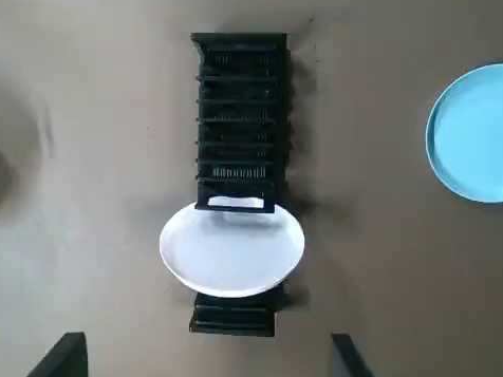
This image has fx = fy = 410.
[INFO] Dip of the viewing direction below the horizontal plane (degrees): 81 deg
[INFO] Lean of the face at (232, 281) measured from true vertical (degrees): 8 deg
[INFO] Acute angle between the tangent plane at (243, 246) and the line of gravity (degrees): 29 deg
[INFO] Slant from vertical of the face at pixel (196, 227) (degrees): 47 deg
